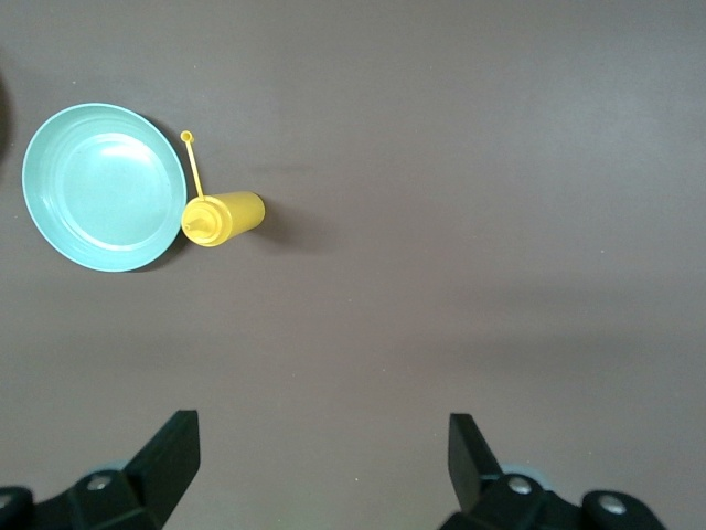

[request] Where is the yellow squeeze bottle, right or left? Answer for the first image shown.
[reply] left
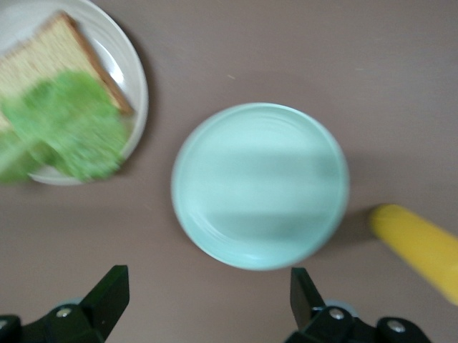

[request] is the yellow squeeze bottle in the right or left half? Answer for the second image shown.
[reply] right
